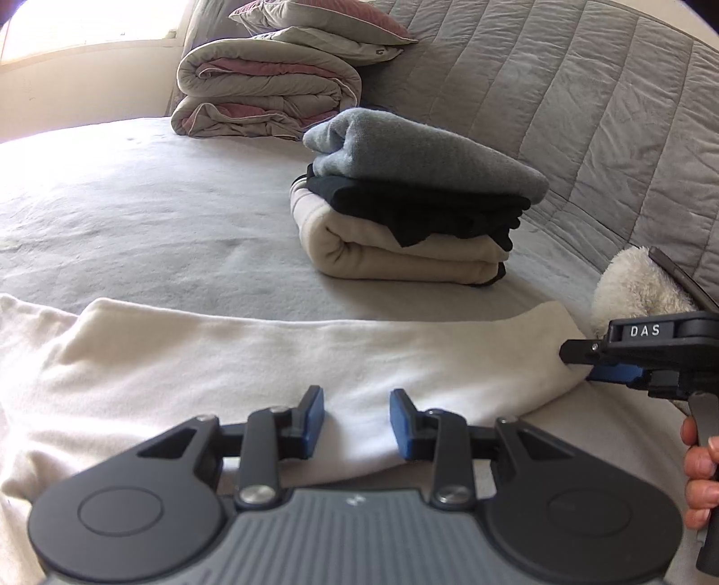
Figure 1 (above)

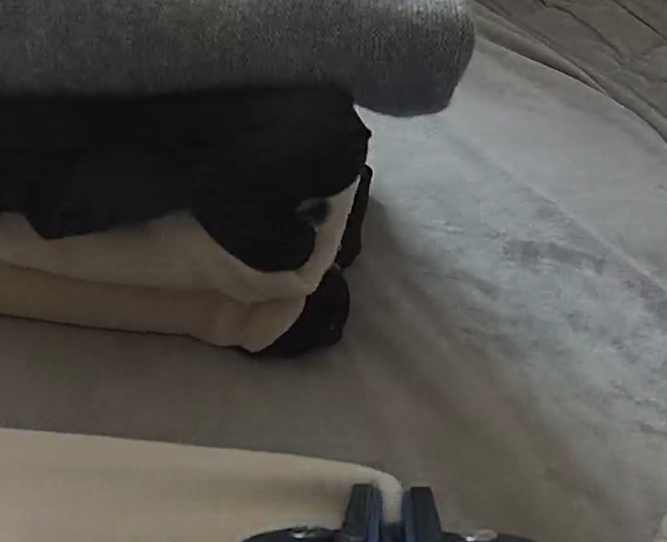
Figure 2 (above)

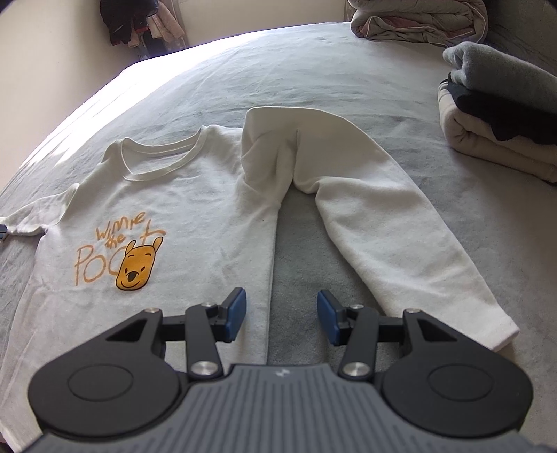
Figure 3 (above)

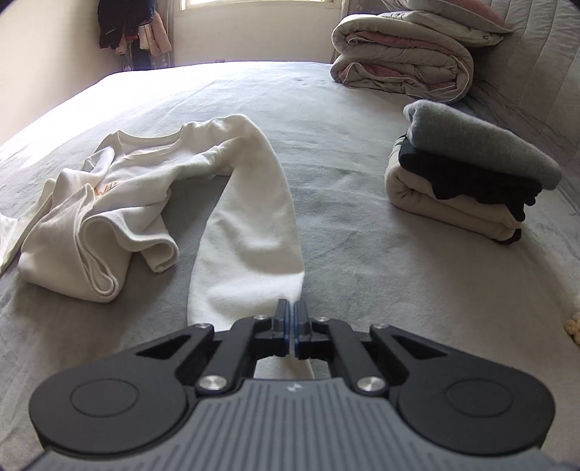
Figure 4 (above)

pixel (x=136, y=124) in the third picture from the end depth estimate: 18 cm
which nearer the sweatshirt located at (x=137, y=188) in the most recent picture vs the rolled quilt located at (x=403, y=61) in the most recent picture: The sweatshirt
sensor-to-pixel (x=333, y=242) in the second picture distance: 22 cm
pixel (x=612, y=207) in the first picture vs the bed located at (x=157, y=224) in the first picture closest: The bed located at (x=157, y=224) in the first picture
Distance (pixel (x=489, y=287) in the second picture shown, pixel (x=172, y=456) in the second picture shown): 16 cm
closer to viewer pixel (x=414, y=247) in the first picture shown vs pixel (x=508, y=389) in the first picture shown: Pixel (x=508, y=389) in the first picture shown
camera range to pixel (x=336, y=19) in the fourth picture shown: 167 cm
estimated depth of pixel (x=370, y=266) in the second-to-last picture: 17 cm
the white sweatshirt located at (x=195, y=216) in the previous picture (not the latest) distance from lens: 24 cm
